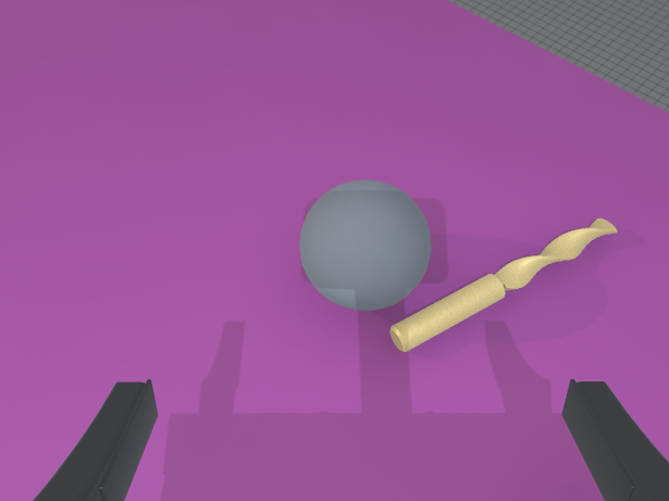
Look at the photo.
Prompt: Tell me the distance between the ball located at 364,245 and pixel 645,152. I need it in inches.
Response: 7.7

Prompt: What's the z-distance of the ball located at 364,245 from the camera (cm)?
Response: 21.1

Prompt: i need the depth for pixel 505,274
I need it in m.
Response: 0.254

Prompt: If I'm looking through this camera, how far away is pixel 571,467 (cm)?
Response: 21.6

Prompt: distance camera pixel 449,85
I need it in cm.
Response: 33.6

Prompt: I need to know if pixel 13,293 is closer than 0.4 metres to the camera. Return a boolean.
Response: True

